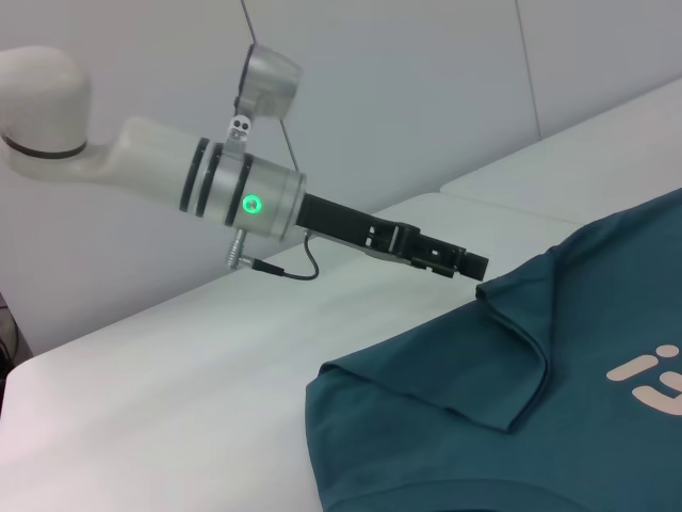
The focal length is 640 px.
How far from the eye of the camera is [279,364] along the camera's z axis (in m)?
0.577

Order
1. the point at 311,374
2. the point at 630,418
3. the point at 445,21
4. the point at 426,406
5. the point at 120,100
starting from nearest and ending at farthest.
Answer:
the point at 630,418, the point at 426,406, the point at 311,374, the point at 120,100, the point at 445,21

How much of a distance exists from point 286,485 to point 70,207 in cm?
49.9

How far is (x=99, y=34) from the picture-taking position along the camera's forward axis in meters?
0.732

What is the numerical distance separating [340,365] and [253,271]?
0.327 meters

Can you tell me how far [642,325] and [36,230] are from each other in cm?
65.3

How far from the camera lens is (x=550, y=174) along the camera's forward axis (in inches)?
32.83

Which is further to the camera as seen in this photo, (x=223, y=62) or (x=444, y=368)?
(x=223, y=62)

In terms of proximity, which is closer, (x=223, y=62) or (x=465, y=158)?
(x=223, y=62)

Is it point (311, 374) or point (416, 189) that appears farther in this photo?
point (416, 189)

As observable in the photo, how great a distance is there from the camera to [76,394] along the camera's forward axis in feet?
2.102

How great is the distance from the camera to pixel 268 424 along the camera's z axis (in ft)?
1.624

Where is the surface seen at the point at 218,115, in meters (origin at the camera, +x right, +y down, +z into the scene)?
(-0.161, -0.179, 0.810)

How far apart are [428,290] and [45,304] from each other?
1.559 ft

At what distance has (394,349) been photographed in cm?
52.6

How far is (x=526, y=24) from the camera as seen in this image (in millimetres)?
955

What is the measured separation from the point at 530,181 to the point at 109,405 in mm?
561

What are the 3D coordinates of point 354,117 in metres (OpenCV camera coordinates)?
(0.009, -0.192, 0.882)

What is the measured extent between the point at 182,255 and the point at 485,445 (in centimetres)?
54.8

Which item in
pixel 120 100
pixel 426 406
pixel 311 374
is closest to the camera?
pixel 426 406

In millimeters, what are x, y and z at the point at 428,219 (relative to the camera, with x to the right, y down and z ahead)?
(103, -50, 816)

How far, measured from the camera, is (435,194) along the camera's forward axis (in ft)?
2.962

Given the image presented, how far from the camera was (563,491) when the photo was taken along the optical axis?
0.345 metres
